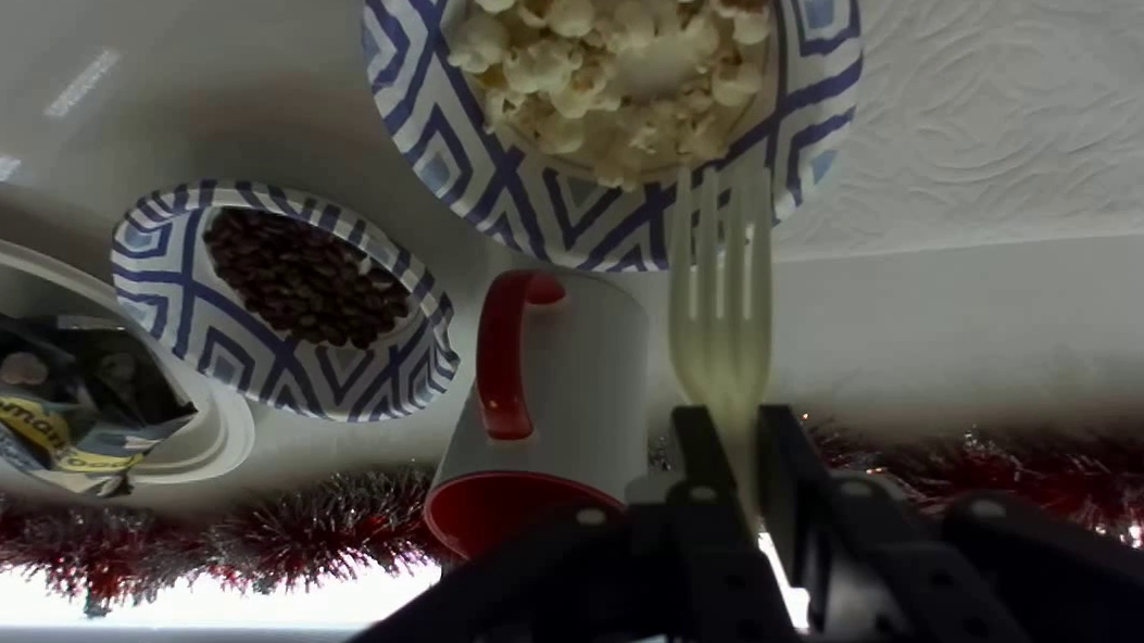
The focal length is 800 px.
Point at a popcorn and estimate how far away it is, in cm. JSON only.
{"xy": [557, 65], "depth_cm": 25.3}
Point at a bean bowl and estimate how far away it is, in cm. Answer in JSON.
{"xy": [231, 342], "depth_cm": 38.9}
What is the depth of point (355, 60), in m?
0.28
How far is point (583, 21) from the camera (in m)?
0.25
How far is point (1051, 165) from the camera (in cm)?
28.1
